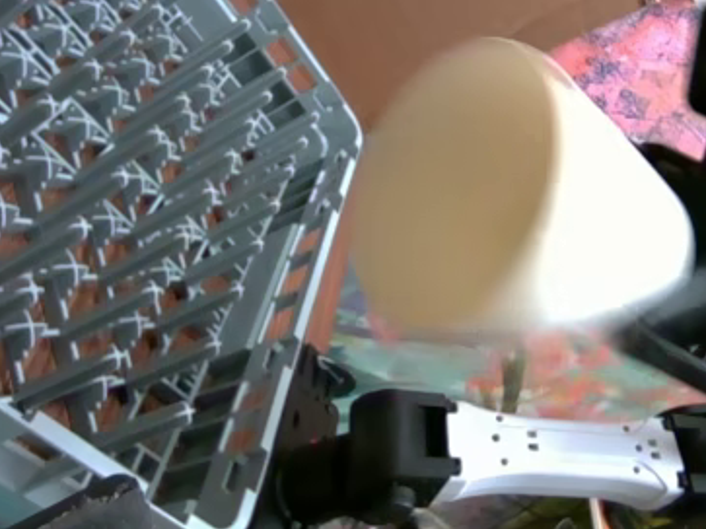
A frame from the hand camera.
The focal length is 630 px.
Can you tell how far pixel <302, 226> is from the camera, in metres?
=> About 0.606 metres from the camera.
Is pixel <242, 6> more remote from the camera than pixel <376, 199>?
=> Yes
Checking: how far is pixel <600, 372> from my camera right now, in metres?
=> It's 1.187 metres away.
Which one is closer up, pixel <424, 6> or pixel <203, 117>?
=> Closer: pixel <203, 117>
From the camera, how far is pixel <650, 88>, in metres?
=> It's 0.780 metres away.
